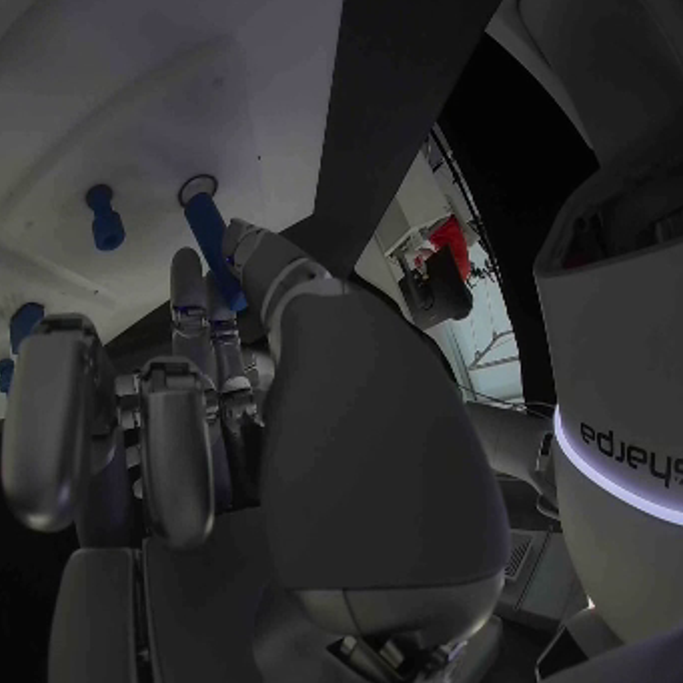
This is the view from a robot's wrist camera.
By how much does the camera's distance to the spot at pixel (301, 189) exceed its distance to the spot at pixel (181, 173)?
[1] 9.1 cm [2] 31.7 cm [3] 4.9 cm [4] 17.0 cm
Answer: [1]
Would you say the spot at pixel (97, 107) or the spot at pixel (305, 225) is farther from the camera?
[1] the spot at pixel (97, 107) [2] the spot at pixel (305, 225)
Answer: [2]
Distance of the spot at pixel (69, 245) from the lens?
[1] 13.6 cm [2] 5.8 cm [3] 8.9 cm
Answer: [3]
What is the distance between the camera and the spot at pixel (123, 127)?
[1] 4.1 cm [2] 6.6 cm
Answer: [2]
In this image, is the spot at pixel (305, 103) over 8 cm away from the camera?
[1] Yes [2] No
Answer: [1]
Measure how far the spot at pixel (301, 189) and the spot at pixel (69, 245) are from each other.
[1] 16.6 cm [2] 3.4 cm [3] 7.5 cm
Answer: [1]
